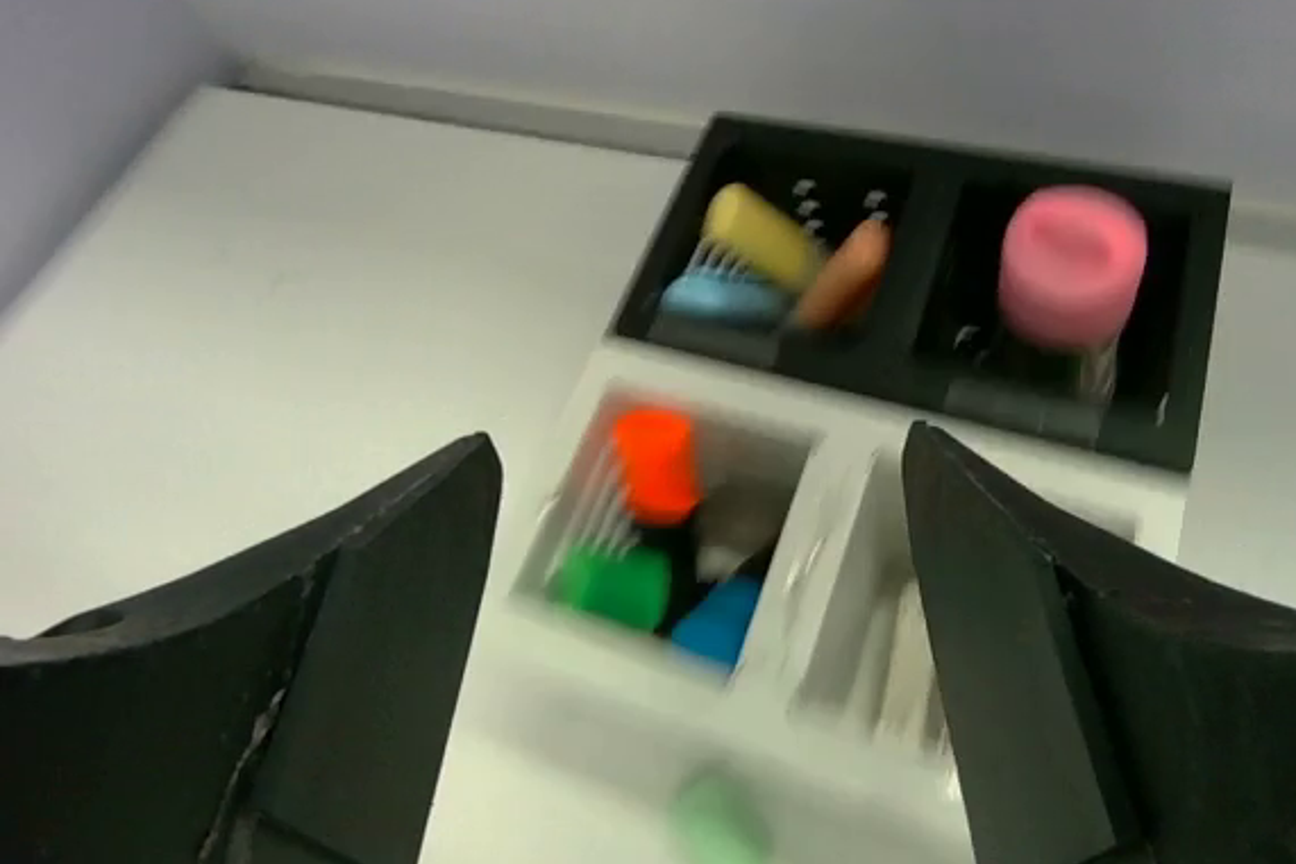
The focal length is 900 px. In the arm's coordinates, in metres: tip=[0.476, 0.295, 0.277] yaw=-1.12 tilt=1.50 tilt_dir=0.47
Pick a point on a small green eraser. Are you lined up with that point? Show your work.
Small green eraser: at (722, 837)
Going straight down, the gripper lands at: (801, 653)
Offset right in the image ≈ -0.047 m
Offset up in the image ≈ -0.030 m
Image right, in the arm's axes = (cos(yaw), sin(yaw)) = (cos(-1.12), sin(-1.12)) = (0.436, -0.900)
Image up, in the arm's axes = (-sin(yaw), cos(yaw)) = (0.900, 0.436)
Move = offset right · image right + offset up · image up = -0.047 · (0.436, -0.900) + (-0.030) · (0.900, 0.436) = (-0.047, 0.029) m
Target = tip + move = (0.476, 0.295) + (-0.047, 0.029) = (0.429, 0.324) m
Length of the move = √((-0.047)² + 0.029²) = 0.055 m
Lined up (within 0.02 m)? 0.055 ≥ 0.02, so no
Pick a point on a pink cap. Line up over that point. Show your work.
Pink cap: at (1072, 266)
Going straight down, the gripper lands at: (801, 653)
Offset right in the image ≈ 0.091 m
Offset up in the image ≈ 0.104 m
Image right, in the arm's axes = (cos(yaw), sin(yaw)) = (cos(-1.12), sin(-1.12)) = (0.436, -0.900)
Image up, in the arm's axes = (-sin(yaw), cos(yaw)) = (0.900, 0.436)
Move = offset right · image right + offset up · image up = 0.091 · (0.436, -0.900) + 0.104 · (0.900, 0.436) = (0.133, -0.037) m
Target = tip + move = (0.476, 0.295) + (0.133, -0.037) = (0.609, 0.258) m
Length of the move = √(0.133² + (-0.037)²) = 0.138 m
Already lined up (within 0.02 m)? 0.138 ≥ 0.02, so no
